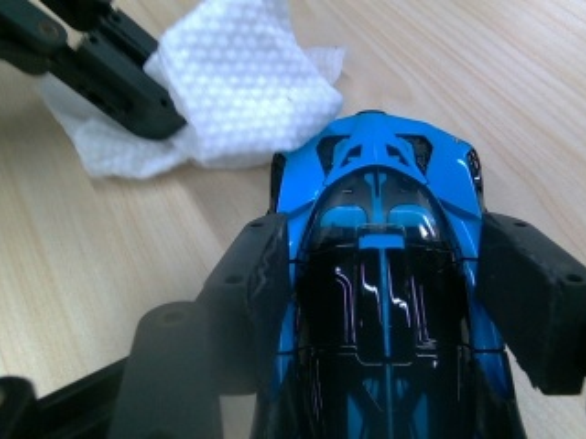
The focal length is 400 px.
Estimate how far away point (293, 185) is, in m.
0.111
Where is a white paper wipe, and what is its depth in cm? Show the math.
Pixel: (257, 97)
Endpoints: (171, 28), (239, 167)
Size in pixels = √((239 - 171)² + (167 - 28)²) = 155 px
Real size ≈ 4.8 cm
Depth = focal length × real size / size in pixels = 400 × 4.8 / 155 = 12.4 cm
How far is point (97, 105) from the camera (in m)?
0.140
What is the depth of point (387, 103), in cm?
17.0
